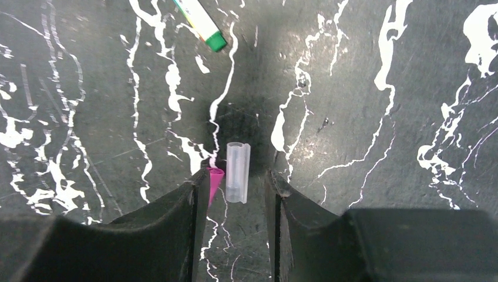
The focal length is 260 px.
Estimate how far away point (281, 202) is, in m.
0.091
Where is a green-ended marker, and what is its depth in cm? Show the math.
Position in the image: (199, 20)
Opposite edges: (193, 27), (209, 15)
Span in pixels = sqrt((209 - 193)^2 + (27 - 15)^2) = 20 px
Real span: about 1.1 cm
Depth = focal length * real span / span in pixels = 260 * 1.1 / 20 = 14.3 cm
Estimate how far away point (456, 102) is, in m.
0.157
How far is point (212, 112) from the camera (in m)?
0.163
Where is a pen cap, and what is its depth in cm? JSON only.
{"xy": [237, 149], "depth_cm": 16.8}
